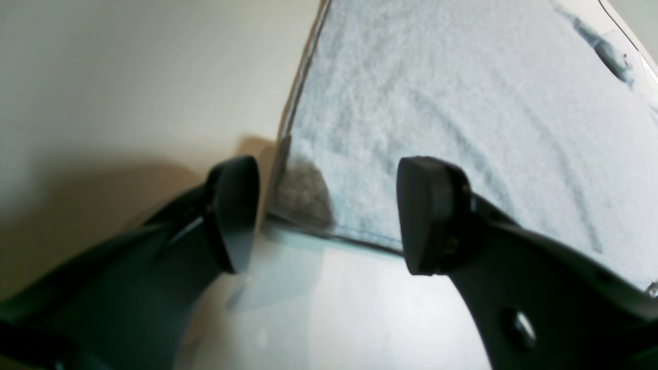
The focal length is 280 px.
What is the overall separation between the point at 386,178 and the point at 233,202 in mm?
104

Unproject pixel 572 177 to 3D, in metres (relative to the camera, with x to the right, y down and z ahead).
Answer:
(0.222, -0.010, 0.257)

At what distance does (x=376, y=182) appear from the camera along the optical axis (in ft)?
0.536

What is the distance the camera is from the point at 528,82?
0.278m

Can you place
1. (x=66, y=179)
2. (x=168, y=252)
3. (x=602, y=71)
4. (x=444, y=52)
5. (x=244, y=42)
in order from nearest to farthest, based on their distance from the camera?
(x=168, y=252) < (x=66, y=179) < (x=244, y=42) < (x=444, y=52) < (x=602, y=71)

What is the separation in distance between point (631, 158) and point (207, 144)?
0.442 metres

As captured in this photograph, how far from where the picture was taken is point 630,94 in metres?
0.369

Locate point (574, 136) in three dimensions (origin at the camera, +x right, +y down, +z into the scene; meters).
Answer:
(0.244, -0.052, 0.281)

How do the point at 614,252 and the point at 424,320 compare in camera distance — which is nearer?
the point at 424,320

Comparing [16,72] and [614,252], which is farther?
[614,252]

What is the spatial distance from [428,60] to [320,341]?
0.716ft

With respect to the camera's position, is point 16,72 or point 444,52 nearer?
point 16,72

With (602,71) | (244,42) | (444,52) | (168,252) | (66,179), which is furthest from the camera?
(602,71)

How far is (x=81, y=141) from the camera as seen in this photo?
126 mm

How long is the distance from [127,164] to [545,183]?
11.74 inches

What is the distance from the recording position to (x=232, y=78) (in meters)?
0.161

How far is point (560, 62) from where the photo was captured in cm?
31.7

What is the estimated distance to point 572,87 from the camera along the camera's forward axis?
1.018 ft

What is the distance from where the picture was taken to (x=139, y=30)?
0.151 m

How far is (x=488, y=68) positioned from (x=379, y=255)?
0.214 meters

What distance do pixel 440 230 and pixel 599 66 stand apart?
45.0cm

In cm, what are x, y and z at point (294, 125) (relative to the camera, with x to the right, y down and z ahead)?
(-2.3, -3.7, 16.4)

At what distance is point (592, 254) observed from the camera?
232 millimetres
